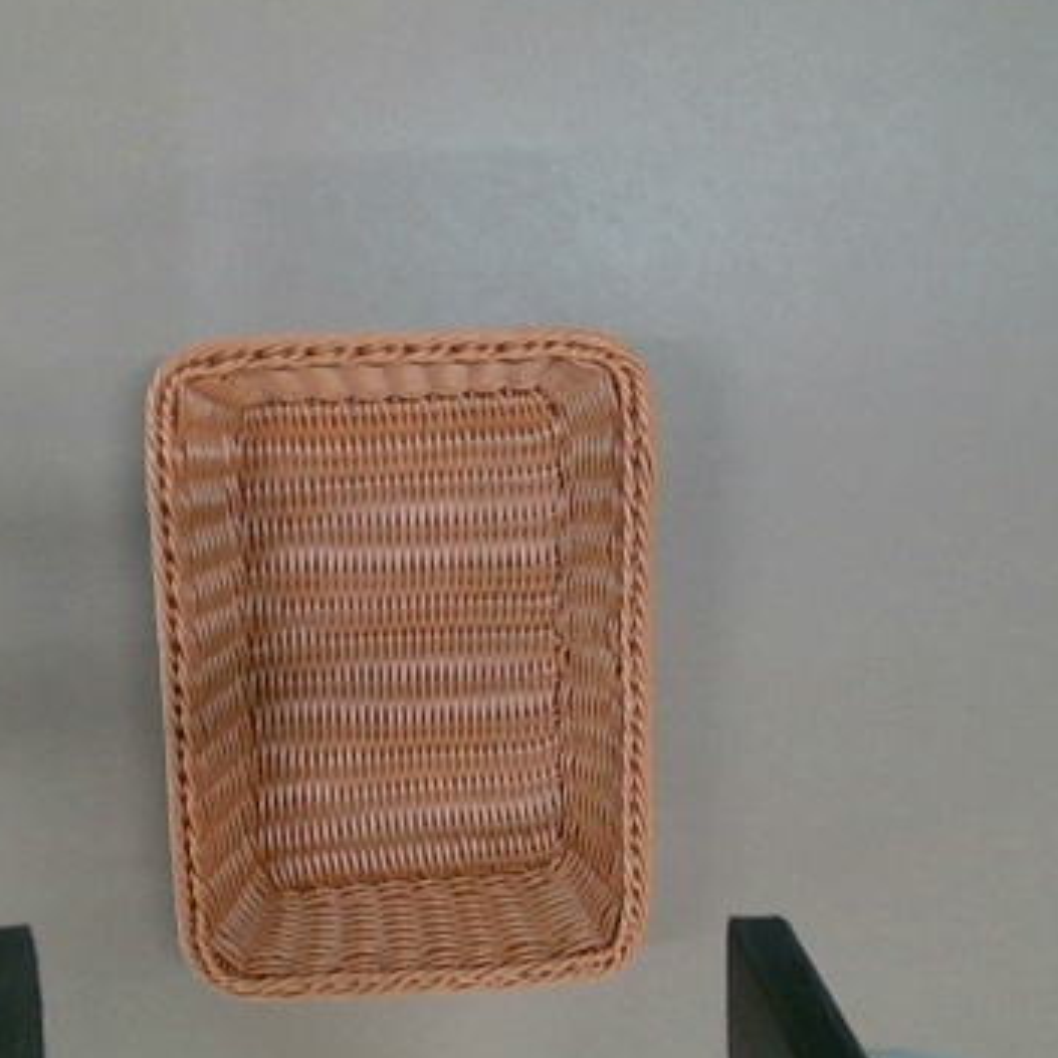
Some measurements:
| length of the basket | 0.344 m |
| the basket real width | 0.242 m |
